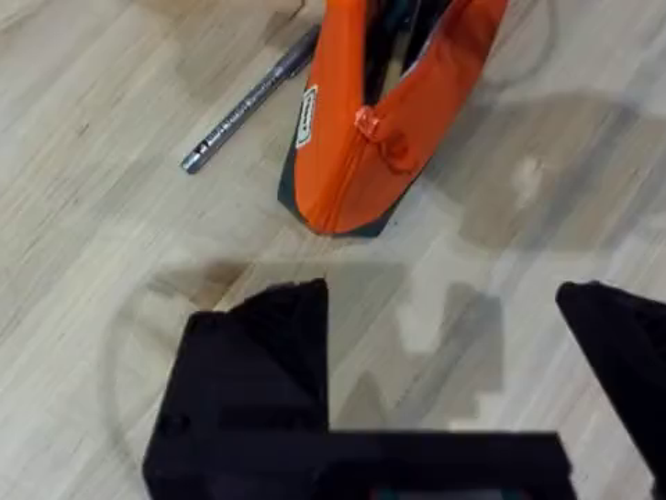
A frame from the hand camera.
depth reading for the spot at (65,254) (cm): 33.3
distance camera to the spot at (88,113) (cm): 34.7
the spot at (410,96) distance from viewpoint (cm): 27.8
